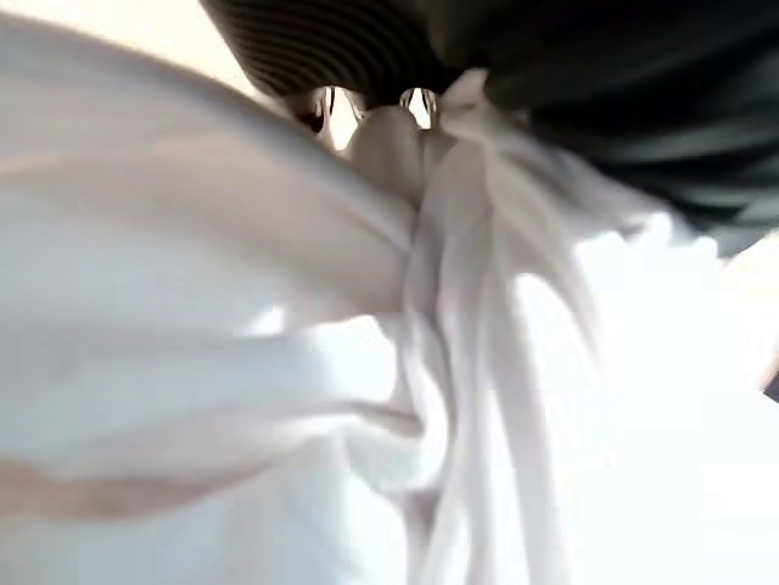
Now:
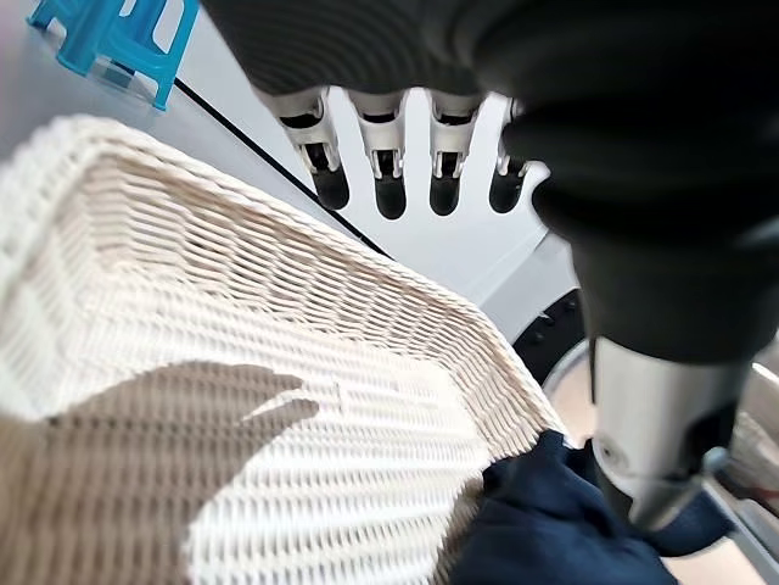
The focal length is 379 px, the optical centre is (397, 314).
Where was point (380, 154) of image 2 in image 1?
moved
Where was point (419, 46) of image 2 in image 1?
on the gripper
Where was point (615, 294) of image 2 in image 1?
on the gripper
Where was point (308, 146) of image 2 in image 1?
moved
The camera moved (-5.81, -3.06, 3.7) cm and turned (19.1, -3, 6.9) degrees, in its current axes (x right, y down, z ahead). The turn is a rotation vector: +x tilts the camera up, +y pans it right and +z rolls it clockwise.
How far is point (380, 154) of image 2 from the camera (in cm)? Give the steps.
Same point in image 1: it moved, so can't triangulate
Estimated depth ≈ 14.9 cm
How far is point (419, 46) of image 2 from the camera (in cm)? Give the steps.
Same point in image 1: it moves with the camera, so can't triangulate
Estimated depth ≈ 6.6 cm
